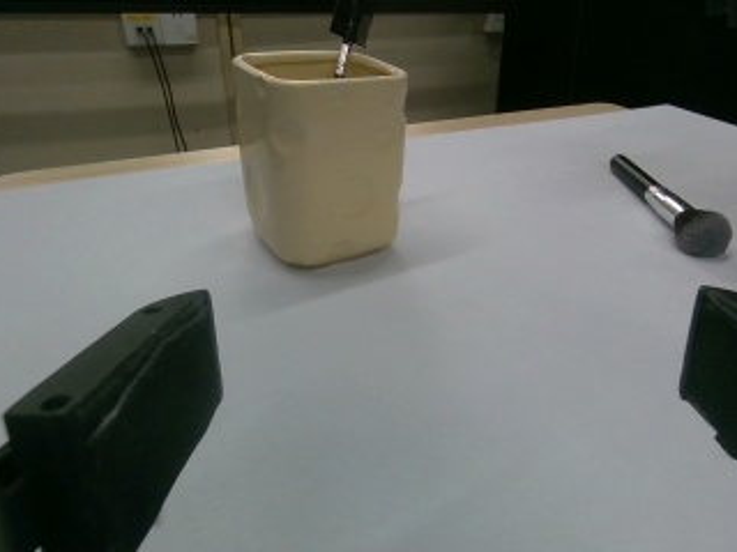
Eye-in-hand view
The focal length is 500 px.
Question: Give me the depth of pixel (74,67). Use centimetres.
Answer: 125 cm.

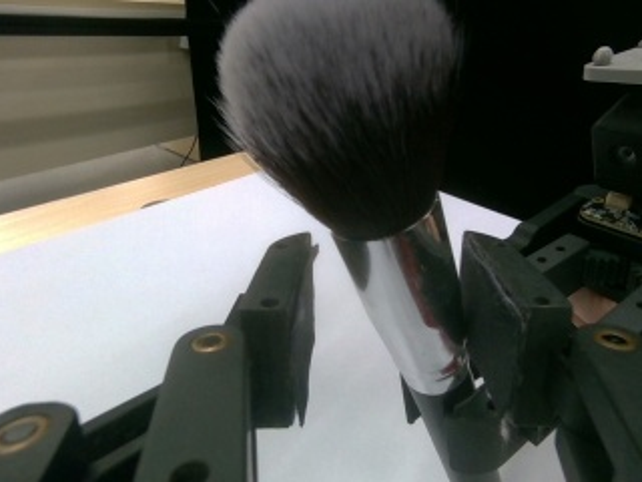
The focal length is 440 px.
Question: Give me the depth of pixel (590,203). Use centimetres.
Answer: 17 cm.

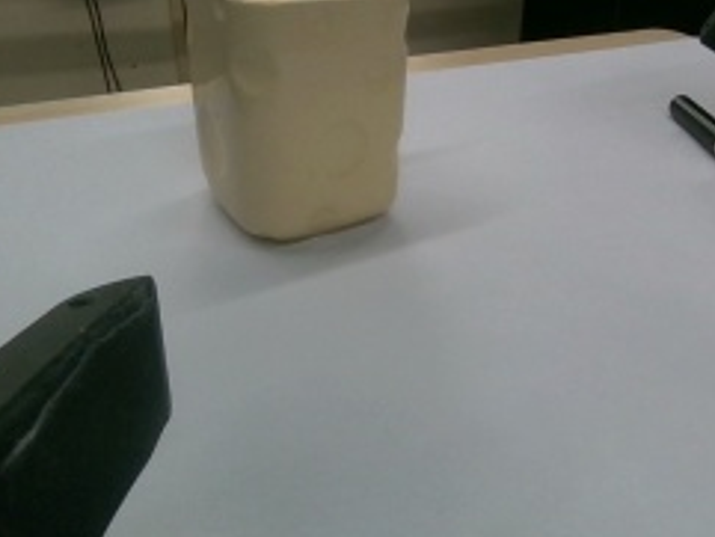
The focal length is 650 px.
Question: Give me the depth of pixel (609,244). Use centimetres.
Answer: 31 cm.

